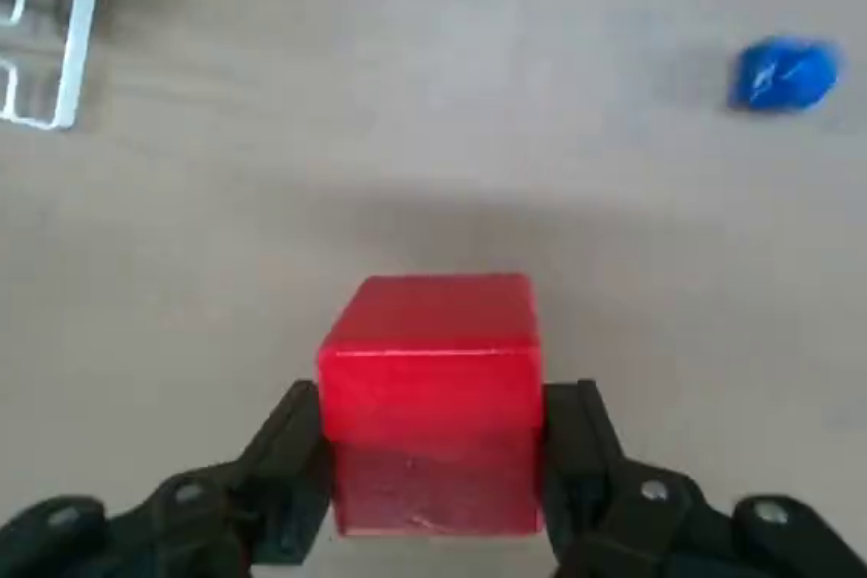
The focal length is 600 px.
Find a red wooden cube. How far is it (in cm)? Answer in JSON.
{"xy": [430, 378], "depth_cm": 11.8}
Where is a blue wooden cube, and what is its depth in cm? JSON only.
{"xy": [784, 76], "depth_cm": 28.3}
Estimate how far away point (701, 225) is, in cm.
33.8
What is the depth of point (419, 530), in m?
0.124
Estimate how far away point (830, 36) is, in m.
0.322
